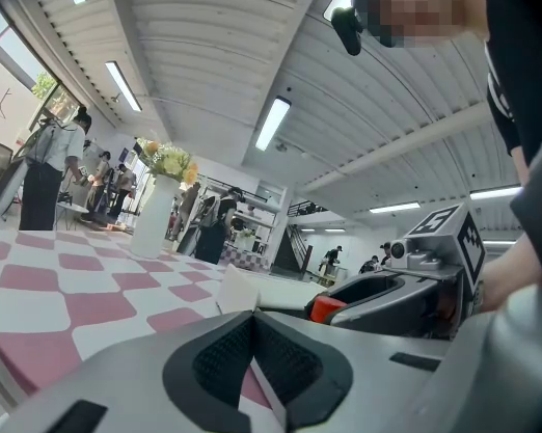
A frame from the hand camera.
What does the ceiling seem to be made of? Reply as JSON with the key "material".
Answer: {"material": "corrugated metal"}
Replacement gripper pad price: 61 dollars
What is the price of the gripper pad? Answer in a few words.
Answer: 61 dollars
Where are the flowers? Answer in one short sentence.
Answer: The flowers are in a white vase.
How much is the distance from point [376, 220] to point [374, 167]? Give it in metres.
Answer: 2.95 metres
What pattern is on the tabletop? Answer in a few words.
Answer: Pink and white checks
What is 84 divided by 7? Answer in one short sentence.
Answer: 84 divided by 7 is 12.
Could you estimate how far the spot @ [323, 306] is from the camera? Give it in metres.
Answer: 0.12 metres
